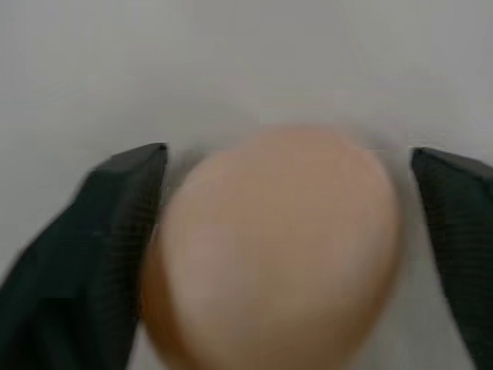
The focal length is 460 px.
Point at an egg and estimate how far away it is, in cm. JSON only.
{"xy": [268, 273], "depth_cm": 7.1}
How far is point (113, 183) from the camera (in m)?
0.078
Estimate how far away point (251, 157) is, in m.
0.086
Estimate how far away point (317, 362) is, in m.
0.072
